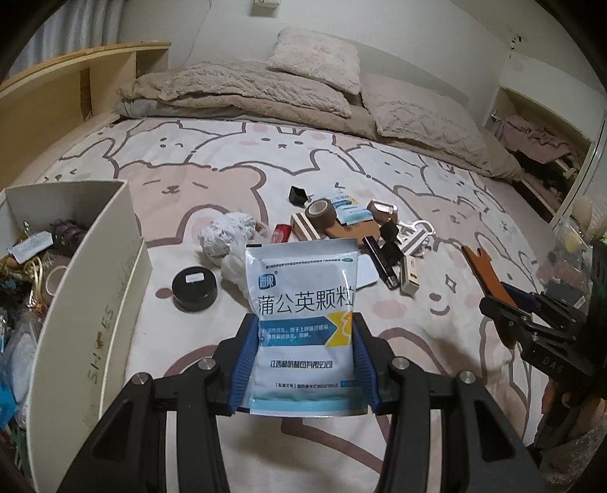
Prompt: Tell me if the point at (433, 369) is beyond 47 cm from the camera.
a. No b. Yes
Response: a. No

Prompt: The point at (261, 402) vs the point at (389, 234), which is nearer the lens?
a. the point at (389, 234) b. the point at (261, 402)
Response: b. the point at (261, 402)

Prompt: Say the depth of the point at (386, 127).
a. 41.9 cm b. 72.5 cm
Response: b. 72.5 cm

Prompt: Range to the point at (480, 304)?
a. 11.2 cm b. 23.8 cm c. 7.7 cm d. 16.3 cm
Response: d. 16.3 cm

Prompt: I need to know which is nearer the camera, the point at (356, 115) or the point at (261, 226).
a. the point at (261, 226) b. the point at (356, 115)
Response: a. the point at (261, 226)

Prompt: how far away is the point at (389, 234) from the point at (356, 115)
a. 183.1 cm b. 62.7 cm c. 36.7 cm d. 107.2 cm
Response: b. 62.7 cm

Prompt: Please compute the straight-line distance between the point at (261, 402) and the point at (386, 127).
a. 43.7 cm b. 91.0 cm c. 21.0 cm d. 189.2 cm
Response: b. 91.0 cm

